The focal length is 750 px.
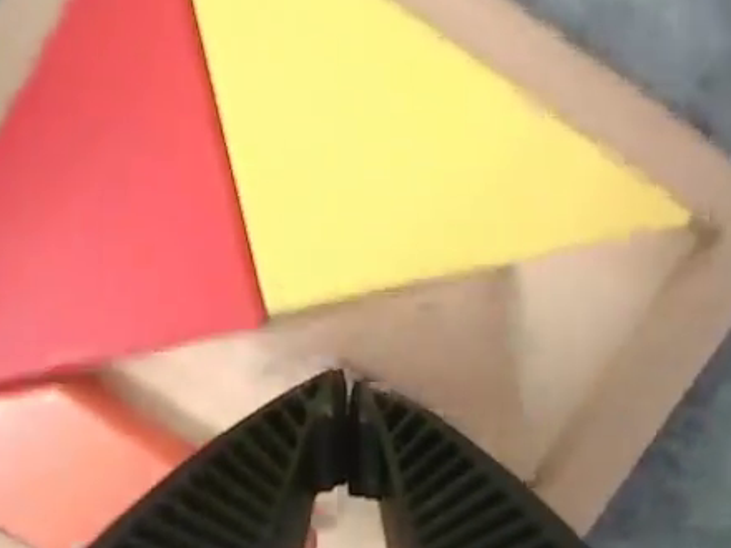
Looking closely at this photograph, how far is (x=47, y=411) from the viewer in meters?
0.118

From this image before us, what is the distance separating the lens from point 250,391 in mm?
125

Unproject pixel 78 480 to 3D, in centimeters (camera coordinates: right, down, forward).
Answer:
(-4.4, 3.2, 11.9)

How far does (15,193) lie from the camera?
0.113 meters

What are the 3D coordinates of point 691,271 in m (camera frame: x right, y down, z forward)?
(0.052, 0.000, 0.117)

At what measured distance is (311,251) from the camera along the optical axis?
0.115 m

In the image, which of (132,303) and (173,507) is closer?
(173,507)

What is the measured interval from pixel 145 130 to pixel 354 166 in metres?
0.031

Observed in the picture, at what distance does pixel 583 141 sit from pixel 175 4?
0.063 m

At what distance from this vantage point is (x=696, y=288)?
0.116 metres

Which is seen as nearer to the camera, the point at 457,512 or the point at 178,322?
the point at 457,512

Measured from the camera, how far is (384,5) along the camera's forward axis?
0.358 feet

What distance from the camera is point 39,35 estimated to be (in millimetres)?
111

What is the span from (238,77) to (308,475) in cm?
5.9

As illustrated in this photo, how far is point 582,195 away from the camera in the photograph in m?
0.113

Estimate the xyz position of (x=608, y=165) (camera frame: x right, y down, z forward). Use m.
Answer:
(0.037, -0.017, 0.113)

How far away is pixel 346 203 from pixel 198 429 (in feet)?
0.151

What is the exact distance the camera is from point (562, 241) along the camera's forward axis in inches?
4.51

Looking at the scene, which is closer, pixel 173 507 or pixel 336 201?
pixel 173 507

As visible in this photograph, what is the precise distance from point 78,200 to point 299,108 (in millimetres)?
35
